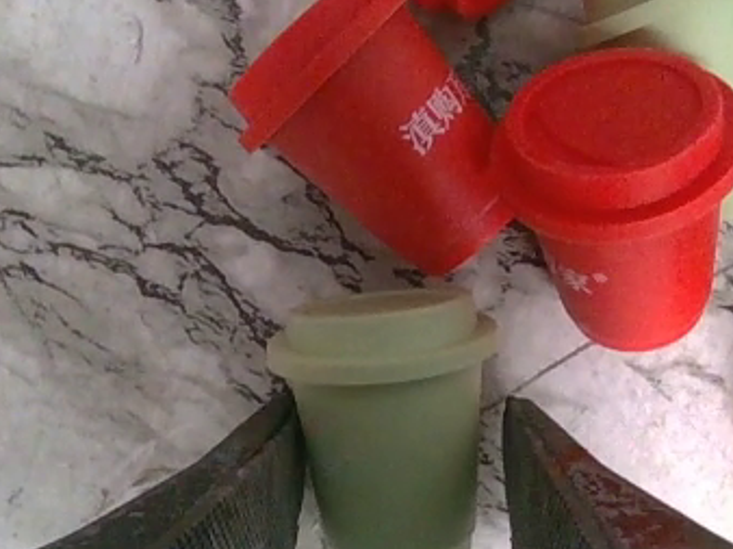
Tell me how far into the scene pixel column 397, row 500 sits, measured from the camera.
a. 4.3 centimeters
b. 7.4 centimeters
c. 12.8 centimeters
c
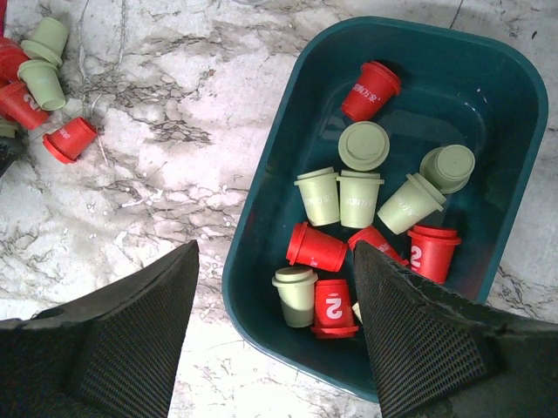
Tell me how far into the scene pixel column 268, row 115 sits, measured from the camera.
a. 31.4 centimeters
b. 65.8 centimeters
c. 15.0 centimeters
a
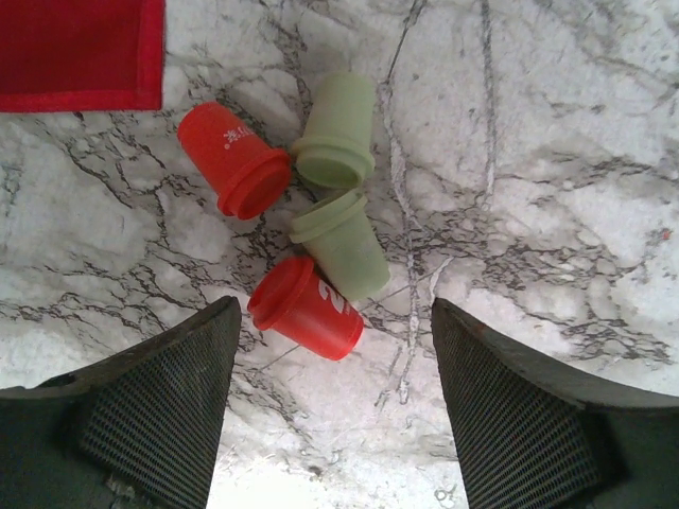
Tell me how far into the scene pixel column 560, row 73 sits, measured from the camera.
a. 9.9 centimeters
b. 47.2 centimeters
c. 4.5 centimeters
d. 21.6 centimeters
d
